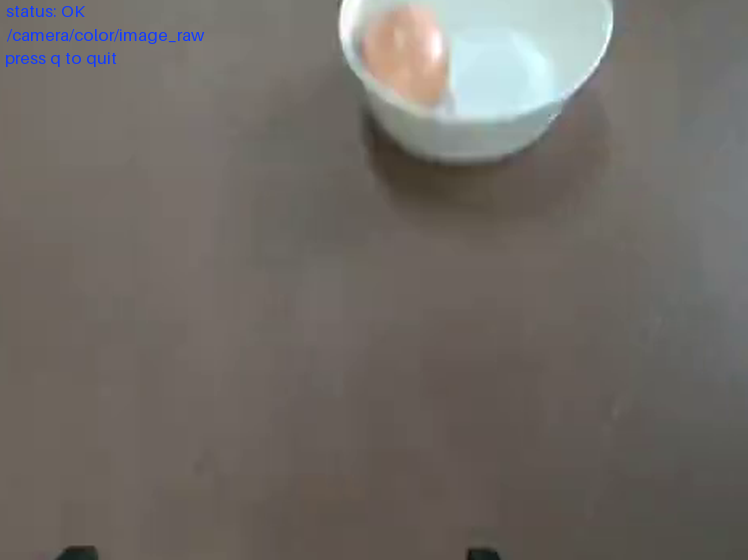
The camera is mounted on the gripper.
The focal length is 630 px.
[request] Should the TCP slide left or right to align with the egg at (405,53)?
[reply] Right.
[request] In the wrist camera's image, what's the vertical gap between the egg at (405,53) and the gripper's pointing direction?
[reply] Moving 0.176 metres up aligns it.
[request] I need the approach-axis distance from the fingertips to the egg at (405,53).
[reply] 0.168 metres or so.
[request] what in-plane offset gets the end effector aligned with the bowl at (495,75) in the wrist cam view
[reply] Translate 0.097 metres right and 0.174 metres up.
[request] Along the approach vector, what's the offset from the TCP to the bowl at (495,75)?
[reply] Estimated 0.194 metres.
